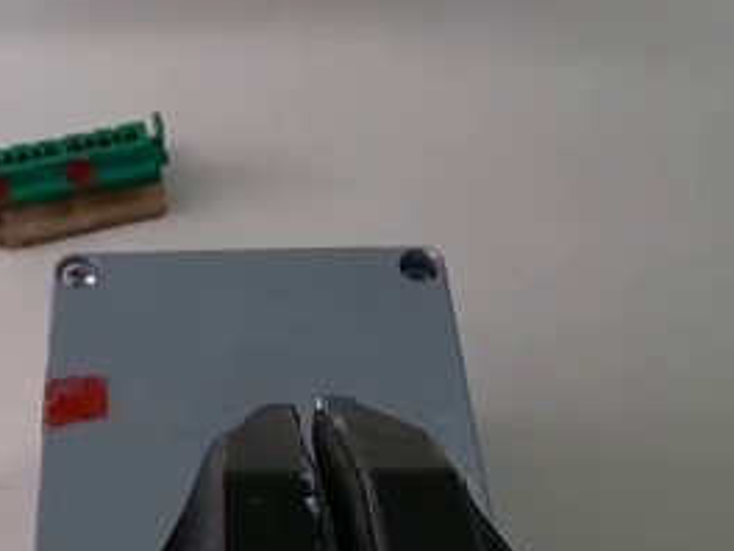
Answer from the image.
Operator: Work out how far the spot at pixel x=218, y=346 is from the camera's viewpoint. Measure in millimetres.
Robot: Approximately 183 millimetres.
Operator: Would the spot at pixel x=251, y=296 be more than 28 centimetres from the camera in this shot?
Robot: No
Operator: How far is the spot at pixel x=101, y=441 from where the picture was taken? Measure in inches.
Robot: That's 6.7 inches.
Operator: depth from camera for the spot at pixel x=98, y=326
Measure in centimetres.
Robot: Looks like 18.4 centimetres.
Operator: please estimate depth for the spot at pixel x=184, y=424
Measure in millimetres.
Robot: Roughly 173 millimetres.
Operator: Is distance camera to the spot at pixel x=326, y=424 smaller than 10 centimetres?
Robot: Yes
